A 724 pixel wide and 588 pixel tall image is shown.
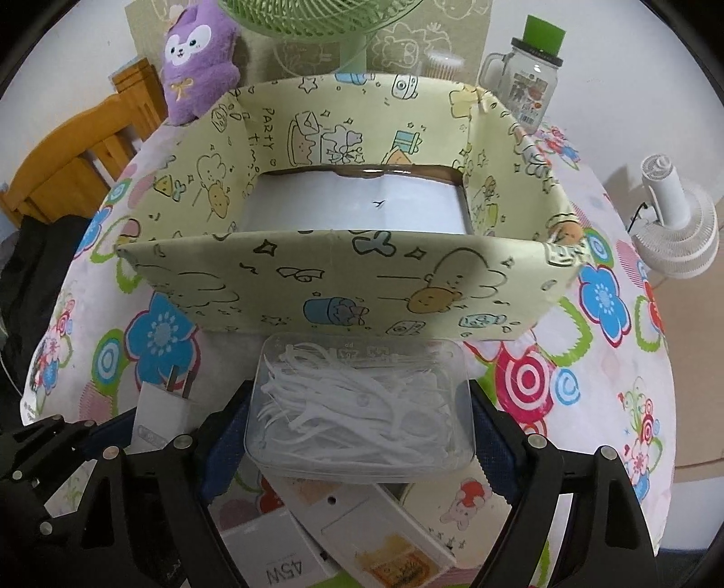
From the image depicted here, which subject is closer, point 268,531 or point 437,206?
point 268,531

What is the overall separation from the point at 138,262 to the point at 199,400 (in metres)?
0.102

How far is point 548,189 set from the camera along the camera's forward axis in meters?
0.099

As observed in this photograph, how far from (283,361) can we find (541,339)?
0.173 metres

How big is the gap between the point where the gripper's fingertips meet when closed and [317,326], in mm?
37

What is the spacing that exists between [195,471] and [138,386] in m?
0.149

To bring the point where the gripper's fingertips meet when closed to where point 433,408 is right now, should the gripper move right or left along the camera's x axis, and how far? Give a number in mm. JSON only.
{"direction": "right", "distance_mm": 28}

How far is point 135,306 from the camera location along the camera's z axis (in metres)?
0.178

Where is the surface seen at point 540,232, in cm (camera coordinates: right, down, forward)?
(8.4, -3.6, 10.6)

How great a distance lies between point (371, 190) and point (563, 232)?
0.515 feet

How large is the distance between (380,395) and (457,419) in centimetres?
3.3

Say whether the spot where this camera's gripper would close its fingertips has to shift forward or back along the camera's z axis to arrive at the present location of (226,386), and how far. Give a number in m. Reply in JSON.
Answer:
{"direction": "forward", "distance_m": 0.028}

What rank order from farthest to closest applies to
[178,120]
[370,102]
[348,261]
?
[178,120]
[370,102]
[348,261]

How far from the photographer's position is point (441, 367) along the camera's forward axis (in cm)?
11.3

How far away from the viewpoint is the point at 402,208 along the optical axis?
0.205 metres

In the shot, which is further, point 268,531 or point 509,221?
point 509,221

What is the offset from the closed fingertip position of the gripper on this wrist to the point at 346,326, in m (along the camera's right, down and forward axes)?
(-0.008, -0.028, 0.008)

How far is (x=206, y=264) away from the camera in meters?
0.089

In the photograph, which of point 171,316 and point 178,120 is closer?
point 171,316

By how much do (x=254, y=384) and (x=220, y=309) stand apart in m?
0.047

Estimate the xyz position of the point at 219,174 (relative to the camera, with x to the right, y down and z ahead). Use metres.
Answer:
(-0.091, -0.087, 0.148)

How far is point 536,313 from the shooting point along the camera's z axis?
0.114 metres

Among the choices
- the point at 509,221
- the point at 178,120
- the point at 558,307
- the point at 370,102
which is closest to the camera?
the point at 509,221

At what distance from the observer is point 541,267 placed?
0.082 m

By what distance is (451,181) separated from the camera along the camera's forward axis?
21.6 cm

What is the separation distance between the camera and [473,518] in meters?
0.117

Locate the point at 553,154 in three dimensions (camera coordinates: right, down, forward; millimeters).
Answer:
(274, -220, 277)
